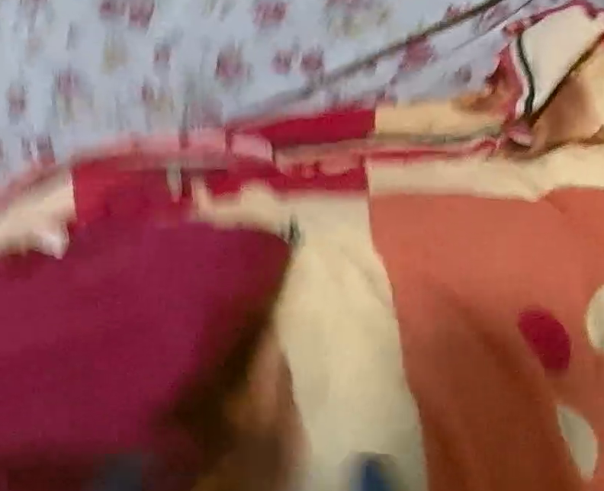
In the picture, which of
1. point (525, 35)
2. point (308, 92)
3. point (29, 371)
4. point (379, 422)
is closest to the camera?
point (379, 422)

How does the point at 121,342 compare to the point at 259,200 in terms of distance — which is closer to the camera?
the point at 121,342

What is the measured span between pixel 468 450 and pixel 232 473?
0.304ft

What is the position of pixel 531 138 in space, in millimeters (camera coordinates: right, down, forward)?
(163, -83, 301)

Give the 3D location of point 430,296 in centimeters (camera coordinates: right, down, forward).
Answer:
(6.1, 2.2, 21.5)

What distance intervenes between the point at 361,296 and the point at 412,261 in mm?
36

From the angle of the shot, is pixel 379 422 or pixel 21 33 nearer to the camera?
pixel 379 422

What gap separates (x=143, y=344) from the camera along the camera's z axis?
0.202 meters

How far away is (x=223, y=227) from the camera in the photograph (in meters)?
0.275

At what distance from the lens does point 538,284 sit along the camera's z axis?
0.210m

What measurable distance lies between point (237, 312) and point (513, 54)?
0.913 feet

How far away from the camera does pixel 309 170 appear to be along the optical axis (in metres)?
0.347

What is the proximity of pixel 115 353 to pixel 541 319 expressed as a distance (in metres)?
0.200

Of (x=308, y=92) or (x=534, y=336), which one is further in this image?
(x=308, y=92)

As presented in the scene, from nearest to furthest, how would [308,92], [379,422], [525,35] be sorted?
[379,422], [525,35], [308,92]

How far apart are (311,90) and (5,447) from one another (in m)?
0.327

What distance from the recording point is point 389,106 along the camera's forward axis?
14.07 inches

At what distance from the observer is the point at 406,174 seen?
1.068 ft

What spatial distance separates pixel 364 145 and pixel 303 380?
0.210m

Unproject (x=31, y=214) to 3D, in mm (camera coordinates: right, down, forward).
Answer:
(-259, -40, 401)

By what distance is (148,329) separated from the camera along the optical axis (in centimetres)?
20.9

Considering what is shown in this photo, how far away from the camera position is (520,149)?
0.307m

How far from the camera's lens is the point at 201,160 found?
363 mm
